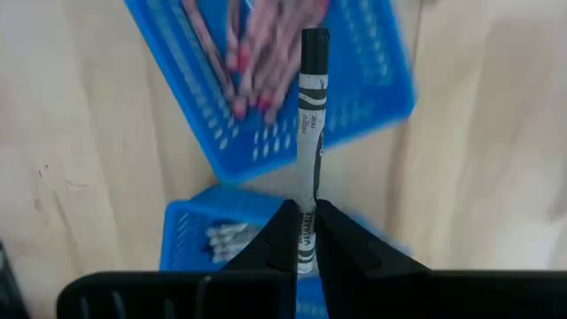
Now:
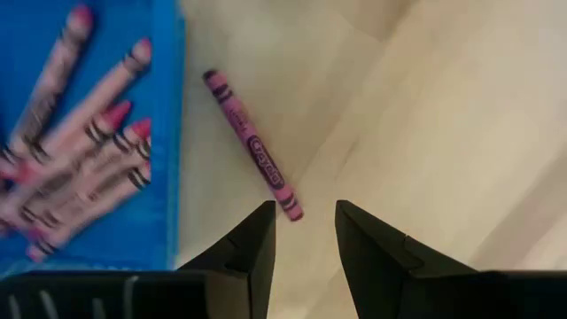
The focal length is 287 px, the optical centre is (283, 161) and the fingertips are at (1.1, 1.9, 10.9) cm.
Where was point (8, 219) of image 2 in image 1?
[247, 94]
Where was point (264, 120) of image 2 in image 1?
out of view
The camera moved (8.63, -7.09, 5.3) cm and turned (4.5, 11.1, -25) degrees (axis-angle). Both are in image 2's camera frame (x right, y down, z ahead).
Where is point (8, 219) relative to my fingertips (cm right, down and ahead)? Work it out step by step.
In image 1: (247, 94)
Lens distortion: small
Corrected for the turn = (247, 94) rotated by (-4.5, -11.1, 25) degrees = (219, 94)
Shift in x = 219 - 8 = 211 px
Pixels from centre = 219 - 283 = -64 px
Depth = (focal length × move right - pixels from centre × move ahead) / shift = (287 × 8.63 - (-64) × 5.3) / 211 = (2476.81 - (-339.2)) / 211 = 2816.01 / 211 = 13.3 cm
Right of the camera ≈ -12.9 cm
Down from the camera ≈ 2.7 cm
From the fingertips = (right, down, depth) - fingertips = (-12.9, 2.7, 13.3) - (1.1, 1.9, 10.9) = (-14.0, 0.8, 2.4) cm
Between the fingers? no
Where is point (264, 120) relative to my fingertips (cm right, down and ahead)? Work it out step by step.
In image 1: out of view, so can't triangulate
Estimated depth ≈ 13.8 cm
Right of the camera = (x - centre x) × depth / focal length = (264 - 283) × 13.8 / 287 = -0.9 cm
Down from the camera = (y - centre y) × depth / focal length = (120 - 161) × 13.8 / 287 = -2.0 cm
From the fingertips = (right, down, depth) - fingertips = (-0.9, -2.0, 13.8) - (1.1, 1.9, 10.9) = (-2.0, -3.9, 2.9) cm
Between the fingers? no
